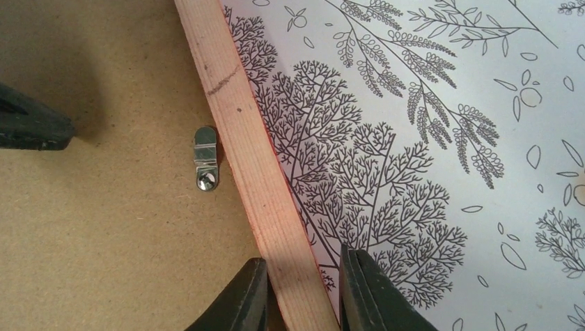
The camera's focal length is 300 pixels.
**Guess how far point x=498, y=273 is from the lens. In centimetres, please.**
10.4

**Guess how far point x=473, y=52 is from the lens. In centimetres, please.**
12.2

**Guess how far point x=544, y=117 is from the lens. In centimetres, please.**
11.4

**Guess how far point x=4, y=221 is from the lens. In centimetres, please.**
10.7

